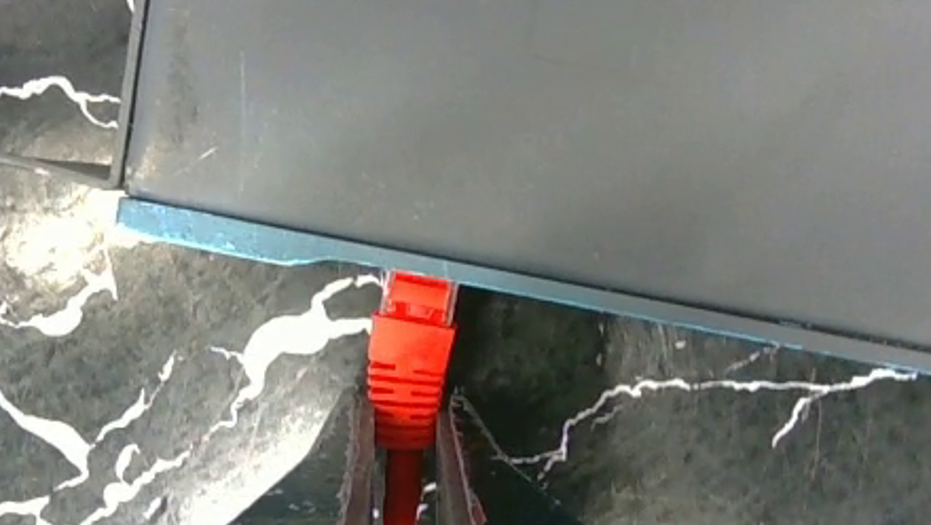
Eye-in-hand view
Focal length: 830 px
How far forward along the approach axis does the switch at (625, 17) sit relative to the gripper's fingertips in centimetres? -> Approx. 0.6 cm.
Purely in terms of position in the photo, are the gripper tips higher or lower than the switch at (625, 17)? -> The gripper tips are lower in the photo.
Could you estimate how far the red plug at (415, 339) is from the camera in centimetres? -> I'd estimate 12.6 cm.
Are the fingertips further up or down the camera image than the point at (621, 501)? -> The fingertips are further up in the camera image.
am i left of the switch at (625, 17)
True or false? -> true
